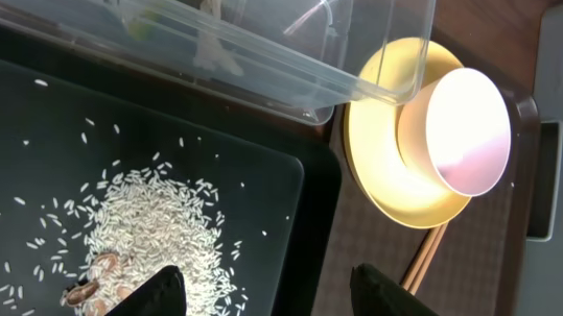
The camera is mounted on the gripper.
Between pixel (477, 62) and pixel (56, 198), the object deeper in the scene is pixel (477, 62).
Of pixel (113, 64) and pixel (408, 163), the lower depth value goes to pixel (113, 64).
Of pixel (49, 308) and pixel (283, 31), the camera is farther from pixel (283, 31).
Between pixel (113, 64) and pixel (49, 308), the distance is 16.1 centimetres.
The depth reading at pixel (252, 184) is 27.3 centimetres.
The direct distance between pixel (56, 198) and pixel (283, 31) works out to 21.4 centimetres.
